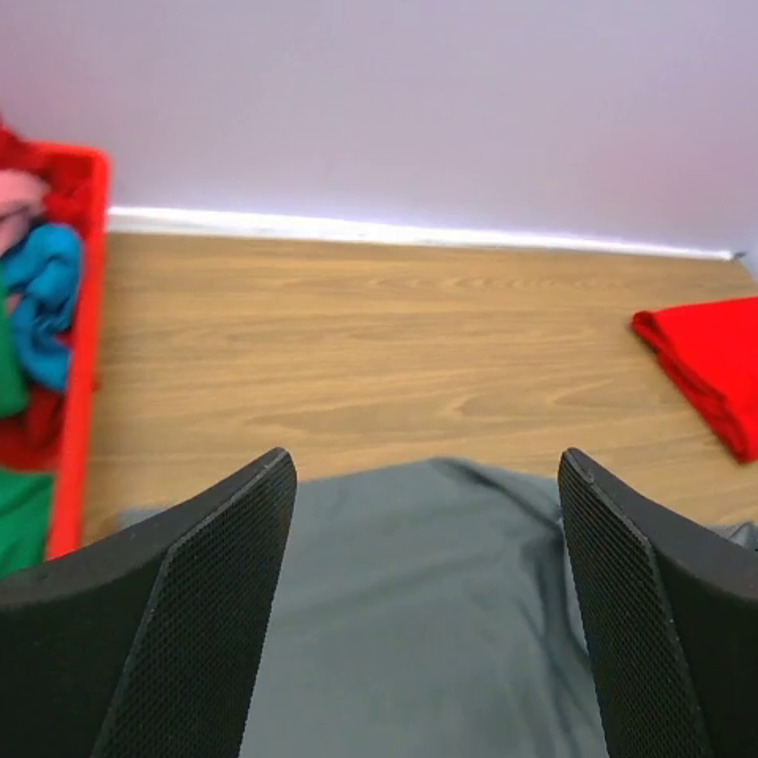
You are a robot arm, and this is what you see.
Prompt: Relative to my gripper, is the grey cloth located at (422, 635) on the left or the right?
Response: left

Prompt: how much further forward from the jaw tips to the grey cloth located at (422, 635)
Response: 64 mm

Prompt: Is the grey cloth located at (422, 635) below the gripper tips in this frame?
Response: yes

